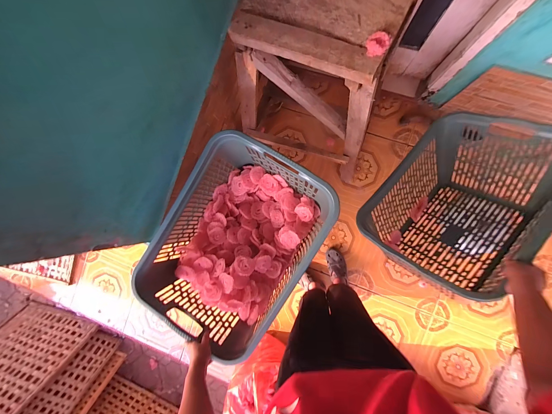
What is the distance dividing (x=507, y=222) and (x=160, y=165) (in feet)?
3.992

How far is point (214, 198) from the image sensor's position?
0.846 m

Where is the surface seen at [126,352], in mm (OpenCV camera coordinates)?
(-945, 923, 1512)

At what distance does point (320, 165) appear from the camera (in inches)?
50.75

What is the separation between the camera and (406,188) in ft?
3.090

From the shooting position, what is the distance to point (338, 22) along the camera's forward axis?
1.639 feet

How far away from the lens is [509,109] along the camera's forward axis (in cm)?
104.5

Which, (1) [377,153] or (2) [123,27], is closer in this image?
(2) [123,27]

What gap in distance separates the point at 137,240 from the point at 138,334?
1.081 metres

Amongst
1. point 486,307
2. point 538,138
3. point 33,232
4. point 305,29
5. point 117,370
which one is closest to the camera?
point 33,232

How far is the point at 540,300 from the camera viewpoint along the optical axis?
17.97 inches

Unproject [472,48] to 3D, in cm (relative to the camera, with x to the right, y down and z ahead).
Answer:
(70.2, -56.9, 85.7)

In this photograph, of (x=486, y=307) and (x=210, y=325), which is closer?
(x=210, y=325)

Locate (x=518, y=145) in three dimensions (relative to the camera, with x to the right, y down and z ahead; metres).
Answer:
(0.781, -0.198, 0.770)

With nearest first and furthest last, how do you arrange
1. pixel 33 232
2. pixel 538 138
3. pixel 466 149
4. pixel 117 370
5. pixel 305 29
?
pixel 33 232
pixel 305 29
pixel 538 138
pixel 466 149
pixel 117 370

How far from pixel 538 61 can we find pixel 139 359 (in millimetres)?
2406

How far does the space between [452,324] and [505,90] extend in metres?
1.096

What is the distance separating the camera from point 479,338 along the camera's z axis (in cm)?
117.9

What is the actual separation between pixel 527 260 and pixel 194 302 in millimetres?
910

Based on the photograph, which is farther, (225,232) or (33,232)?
(225,232)

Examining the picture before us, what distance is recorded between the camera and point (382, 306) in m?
1.265

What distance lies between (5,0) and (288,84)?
524 mm

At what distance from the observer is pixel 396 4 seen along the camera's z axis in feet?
1.570
